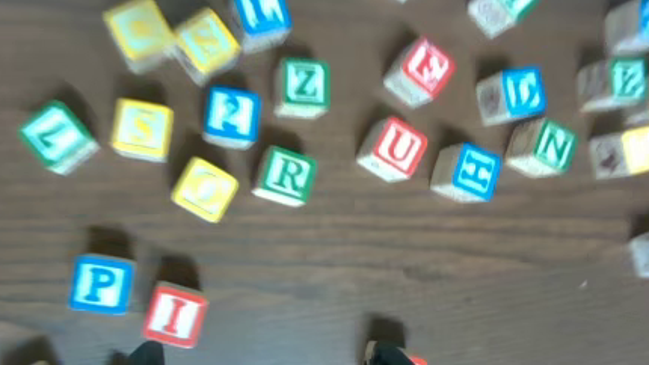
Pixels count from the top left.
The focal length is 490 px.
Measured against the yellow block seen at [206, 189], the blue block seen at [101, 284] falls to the left in the image.
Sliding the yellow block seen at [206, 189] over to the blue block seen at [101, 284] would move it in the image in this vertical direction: down.
